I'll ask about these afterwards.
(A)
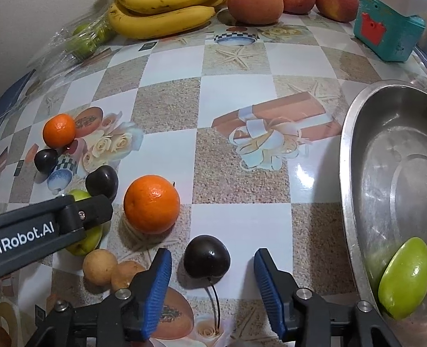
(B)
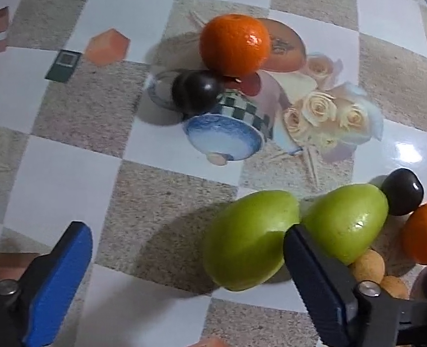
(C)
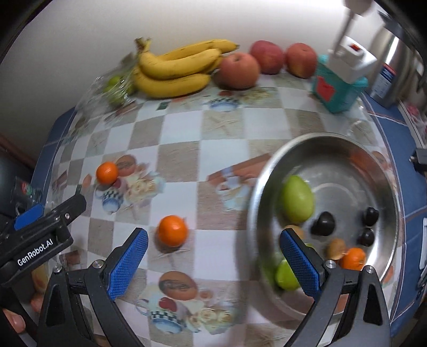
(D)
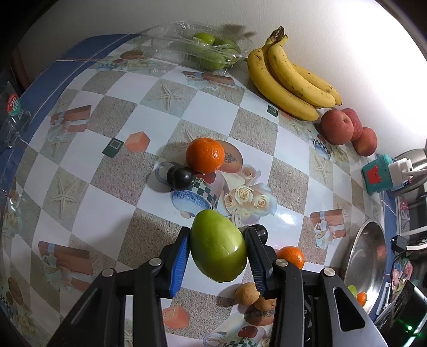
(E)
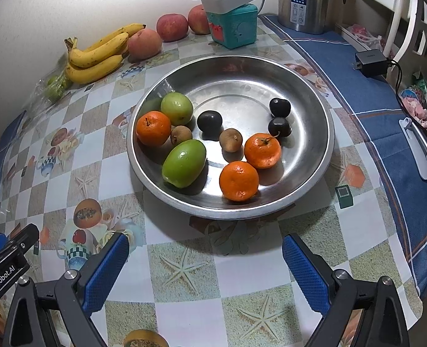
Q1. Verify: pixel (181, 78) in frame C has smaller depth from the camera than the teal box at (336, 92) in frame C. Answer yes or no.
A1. no

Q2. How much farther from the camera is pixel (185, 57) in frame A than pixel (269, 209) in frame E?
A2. 2.5 inches

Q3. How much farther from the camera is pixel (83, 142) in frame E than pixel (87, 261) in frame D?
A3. 5.2 inches

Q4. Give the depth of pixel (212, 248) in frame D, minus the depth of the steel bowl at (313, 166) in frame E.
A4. -2.9 inches

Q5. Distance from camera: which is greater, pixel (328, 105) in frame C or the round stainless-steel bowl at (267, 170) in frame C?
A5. pixel (328, 105) in frame C

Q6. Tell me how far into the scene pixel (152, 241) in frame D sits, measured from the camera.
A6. 5.9 inches

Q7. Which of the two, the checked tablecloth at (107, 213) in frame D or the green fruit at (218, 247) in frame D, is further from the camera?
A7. the checked tablecloth

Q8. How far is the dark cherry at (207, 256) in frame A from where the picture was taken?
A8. 4.4 inches

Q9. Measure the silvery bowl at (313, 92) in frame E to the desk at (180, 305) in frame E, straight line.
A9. 10.9 inches

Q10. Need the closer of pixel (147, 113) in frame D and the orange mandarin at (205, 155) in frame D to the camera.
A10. the orange mandarin at (205, 155) in frame D

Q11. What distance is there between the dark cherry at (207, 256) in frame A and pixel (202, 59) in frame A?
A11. 7.6 inches

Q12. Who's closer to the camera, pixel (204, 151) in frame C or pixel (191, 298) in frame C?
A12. pixel (191, 298) in frame C

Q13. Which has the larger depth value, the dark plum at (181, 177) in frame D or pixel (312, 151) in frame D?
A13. pixel (312, 151) in frame D

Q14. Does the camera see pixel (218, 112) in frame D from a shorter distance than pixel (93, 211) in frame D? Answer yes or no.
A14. no

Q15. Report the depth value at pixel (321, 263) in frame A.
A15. 4.5 inches

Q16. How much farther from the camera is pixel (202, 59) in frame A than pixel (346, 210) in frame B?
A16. 2.9 inches

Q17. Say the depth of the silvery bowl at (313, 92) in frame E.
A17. 7.7 inches

